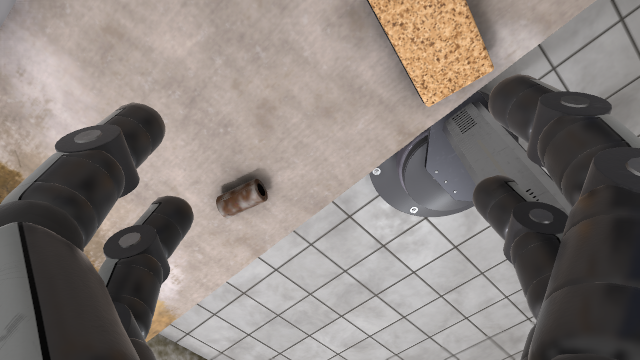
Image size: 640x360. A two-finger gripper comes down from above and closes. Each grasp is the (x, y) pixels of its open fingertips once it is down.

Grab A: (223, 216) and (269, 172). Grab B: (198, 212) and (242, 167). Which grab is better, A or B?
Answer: A

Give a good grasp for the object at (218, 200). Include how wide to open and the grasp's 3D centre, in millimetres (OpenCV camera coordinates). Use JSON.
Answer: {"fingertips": [[230, 177], [253, 208]], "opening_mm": 45, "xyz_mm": [-83, 14, 418]}

